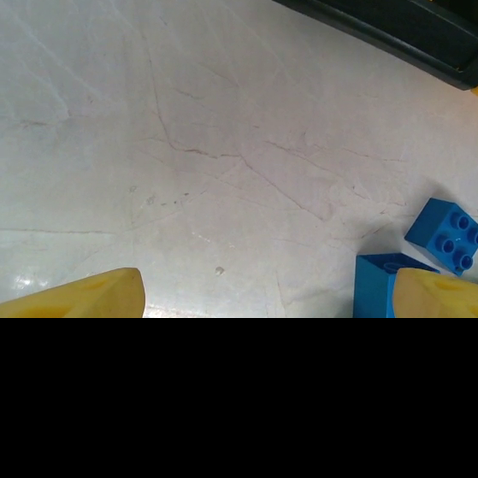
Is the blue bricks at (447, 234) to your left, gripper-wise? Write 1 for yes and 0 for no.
0
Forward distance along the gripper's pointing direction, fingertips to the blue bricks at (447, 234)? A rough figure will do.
83mm
